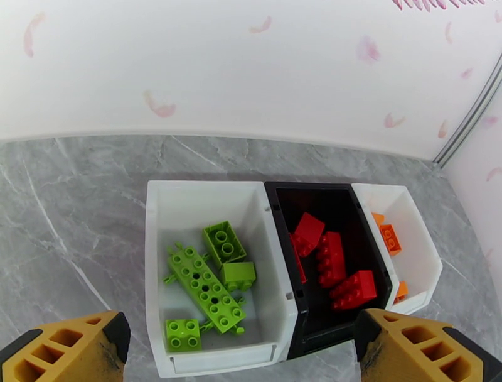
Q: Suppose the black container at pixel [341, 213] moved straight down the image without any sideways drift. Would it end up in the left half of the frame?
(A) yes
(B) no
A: B
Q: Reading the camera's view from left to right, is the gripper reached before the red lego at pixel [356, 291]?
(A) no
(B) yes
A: B
